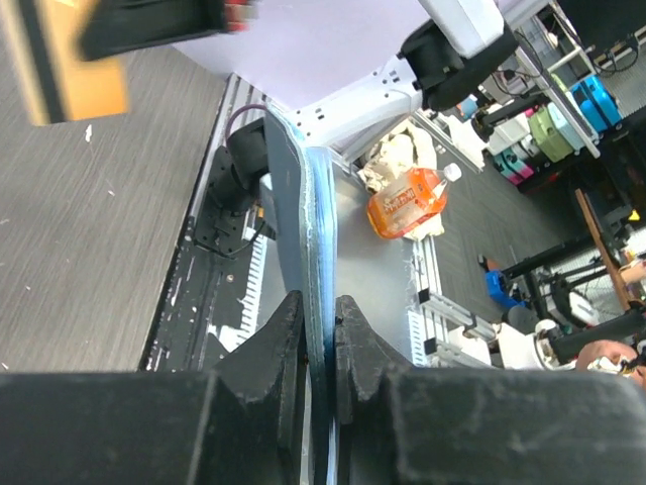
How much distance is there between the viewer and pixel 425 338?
33.65 inches

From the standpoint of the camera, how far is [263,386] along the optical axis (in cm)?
7.0

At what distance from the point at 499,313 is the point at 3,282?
3.166m

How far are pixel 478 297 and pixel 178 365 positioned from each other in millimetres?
2836

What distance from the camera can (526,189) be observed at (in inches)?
191.04

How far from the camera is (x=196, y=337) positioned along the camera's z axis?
529 mm

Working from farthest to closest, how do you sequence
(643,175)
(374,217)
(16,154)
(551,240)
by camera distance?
(551,240)
(643,175)
(374,217)
(16,154)

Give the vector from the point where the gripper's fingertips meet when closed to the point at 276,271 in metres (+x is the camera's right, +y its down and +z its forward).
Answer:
(-0.070, 0.026, 0.525)

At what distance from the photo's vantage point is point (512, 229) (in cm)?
422.5

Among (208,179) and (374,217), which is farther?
(374,217)

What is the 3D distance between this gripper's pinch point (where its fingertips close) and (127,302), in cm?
41.1

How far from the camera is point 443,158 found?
55.51 inches

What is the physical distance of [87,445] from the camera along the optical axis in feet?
0.101

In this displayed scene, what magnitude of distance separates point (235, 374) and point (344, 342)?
0.028 metres

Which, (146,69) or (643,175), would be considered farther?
(643,175)

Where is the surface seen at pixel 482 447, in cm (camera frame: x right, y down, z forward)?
(1.1, 1.4, 3.0)

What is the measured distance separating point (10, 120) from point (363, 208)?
62.0 centimetres

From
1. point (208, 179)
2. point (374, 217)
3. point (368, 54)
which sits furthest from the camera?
point (374, 217)

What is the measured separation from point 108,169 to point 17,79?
147mm

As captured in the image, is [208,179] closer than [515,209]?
Yes

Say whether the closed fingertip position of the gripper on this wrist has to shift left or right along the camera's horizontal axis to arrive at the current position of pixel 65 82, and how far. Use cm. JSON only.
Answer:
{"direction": "left", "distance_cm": 14.0}

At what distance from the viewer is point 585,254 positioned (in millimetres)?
3438

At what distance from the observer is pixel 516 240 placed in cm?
414.8

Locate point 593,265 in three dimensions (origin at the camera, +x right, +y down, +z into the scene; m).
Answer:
(2.166, 0.182, 3.468)

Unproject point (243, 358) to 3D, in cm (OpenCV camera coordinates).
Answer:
(-1.6, 2.3, 8.7)

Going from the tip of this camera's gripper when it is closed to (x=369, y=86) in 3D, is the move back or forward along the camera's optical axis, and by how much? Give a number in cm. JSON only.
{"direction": "forward", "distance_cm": 39.3}

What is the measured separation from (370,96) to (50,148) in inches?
15.37
